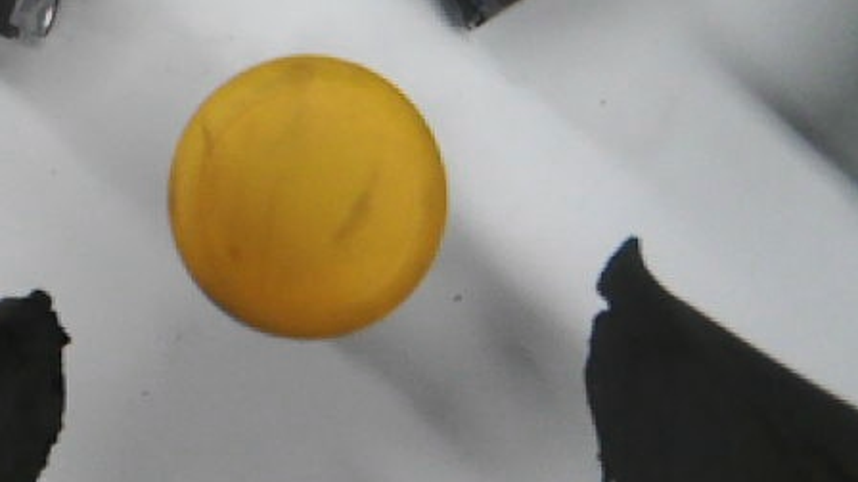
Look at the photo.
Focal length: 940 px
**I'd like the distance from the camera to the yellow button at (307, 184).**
12.5cm

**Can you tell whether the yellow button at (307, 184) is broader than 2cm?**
yes

